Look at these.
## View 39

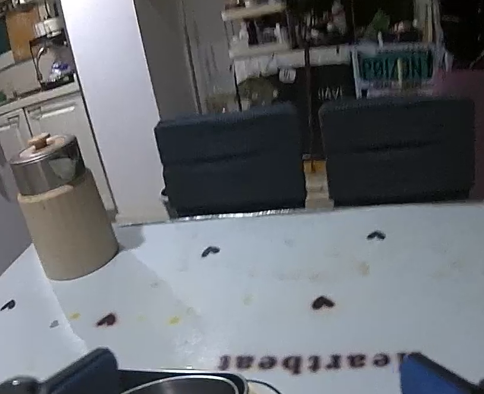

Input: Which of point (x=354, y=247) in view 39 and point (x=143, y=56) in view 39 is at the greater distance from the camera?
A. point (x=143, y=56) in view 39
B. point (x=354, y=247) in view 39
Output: A
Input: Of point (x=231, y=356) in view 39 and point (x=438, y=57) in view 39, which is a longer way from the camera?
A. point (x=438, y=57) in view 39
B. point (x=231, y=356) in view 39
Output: A
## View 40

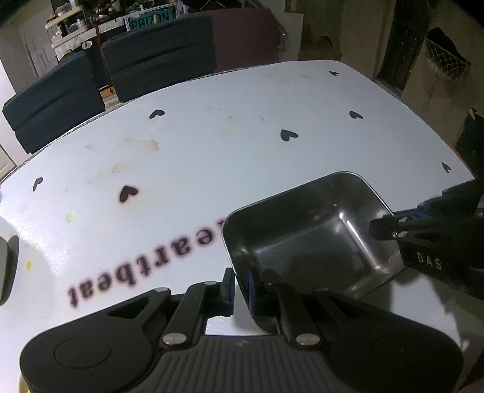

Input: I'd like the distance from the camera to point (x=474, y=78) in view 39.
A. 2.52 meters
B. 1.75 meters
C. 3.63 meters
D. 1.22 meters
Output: B
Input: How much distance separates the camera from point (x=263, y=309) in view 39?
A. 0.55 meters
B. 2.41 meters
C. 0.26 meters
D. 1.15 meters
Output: A
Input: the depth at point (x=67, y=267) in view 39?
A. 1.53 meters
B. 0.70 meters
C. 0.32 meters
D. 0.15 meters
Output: B
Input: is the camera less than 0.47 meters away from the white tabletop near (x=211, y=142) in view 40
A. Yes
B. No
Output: A
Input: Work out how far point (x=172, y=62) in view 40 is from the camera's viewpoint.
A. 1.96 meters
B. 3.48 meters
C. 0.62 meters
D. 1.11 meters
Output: C
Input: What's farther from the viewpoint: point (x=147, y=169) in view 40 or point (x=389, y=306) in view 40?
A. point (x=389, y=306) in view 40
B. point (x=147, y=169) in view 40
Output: B
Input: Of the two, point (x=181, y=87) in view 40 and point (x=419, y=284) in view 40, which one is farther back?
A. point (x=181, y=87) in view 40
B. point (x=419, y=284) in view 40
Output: A
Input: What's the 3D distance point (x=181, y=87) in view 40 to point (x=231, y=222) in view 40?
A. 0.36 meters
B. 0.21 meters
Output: A
